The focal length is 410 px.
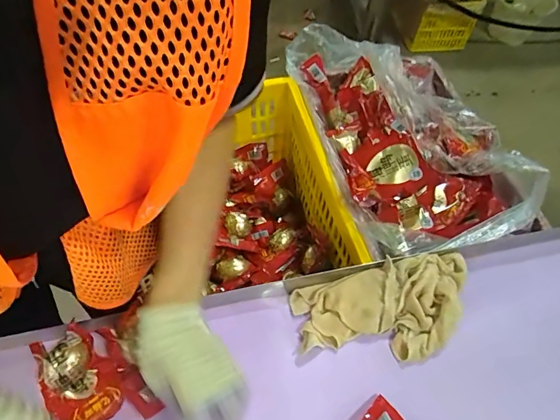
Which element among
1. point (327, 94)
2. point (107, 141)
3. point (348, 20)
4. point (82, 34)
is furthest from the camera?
point (348, 20)

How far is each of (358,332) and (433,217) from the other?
26.4 cm

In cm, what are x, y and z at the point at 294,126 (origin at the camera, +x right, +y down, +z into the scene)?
(3.0, -16.2, 82.6)

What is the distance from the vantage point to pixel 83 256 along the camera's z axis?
407 millimetres

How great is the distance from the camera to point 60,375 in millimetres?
417

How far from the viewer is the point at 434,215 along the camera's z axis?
0.657 m

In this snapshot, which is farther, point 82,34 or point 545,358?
point 545,358

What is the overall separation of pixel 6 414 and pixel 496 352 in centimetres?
94.6

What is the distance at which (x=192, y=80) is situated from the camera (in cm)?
22.3

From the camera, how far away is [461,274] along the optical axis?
52.6 cm

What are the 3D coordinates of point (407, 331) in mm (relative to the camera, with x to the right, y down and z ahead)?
(160, 154, 491)

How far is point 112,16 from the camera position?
8.05 inches

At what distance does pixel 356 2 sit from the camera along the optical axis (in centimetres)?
207.9

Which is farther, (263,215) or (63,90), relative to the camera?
(263,215)

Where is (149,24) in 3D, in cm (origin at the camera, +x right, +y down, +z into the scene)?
(-6.2, -8.8, 20.6)

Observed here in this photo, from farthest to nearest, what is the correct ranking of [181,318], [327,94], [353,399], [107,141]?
[327,94] → [353,399] → [181,318] → [107,141]

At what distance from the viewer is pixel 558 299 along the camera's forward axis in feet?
2.597

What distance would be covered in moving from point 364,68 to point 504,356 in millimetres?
705

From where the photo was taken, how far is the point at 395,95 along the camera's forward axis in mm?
708

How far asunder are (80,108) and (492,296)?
3.090ft

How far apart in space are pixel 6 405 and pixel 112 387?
14.1 cm

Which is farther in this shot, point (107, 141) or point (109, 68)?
point (107, 141)

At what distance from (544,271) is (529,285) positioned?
47 millimetres
